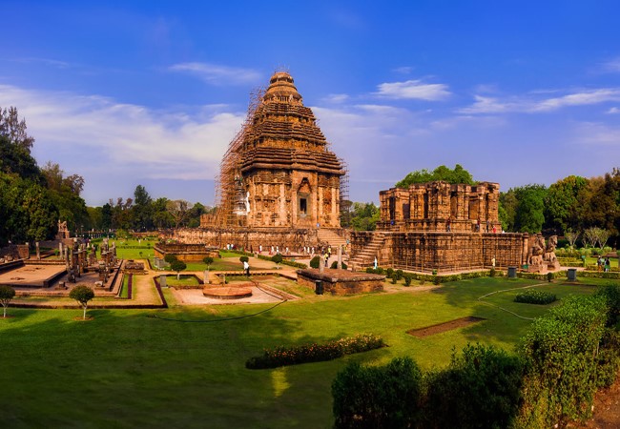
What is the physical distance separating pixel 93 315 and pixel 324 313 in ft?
29.6

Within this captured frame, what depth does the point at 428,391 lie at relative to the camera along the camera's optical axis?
22.2 feet

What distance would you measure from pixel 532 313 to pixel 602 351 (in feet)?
26.7

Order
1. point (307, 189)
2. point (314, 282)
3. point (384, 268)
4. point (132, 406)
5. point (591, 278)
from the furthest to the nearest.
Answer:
point (307, 189) → point (384, 268) → point (591, 278) → point (314, 282) → point (132, 406)

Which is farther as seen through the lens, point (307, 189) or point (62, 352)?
point (307, 189)

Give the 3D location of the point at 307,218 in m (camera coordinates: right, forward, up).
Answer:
(-0.37, 63.47, -0.67)

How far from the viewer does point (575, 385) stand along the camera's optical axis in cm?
816

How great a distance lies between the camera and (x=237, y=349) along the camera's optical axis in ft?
39.2

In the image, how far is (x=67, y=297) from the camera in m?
17.9

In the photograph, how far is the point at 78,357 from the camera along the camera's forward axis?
10.4 meters

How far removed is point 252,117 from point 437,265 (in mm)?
49411

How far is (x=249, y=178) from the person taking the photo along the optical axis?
2477 inches

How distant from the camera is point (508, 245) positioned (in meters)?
33.2

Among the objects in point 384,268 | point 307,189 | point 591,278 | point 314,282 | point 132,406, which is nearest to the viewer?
point 132,406

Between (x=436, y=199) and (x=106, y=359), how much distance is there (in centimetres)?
2990

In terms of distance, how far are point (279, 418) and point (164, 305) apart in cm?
1146

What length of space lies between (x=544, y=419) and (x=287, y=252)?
41.7 m

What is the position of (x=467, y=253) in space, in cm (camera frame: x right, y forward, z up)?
(1310, 3366, -320)

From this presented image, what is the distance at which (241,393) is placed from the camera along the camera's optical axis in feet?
28.9

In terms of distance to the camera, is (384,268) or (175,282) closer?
(175,282)

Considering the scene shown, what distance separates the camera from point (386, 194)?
4053 centimetres

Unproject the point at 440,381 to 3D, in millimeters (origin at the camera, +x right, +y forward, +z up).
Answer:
(2183, 6801, -2806)

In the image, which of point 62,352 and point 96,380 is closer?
point 96,380
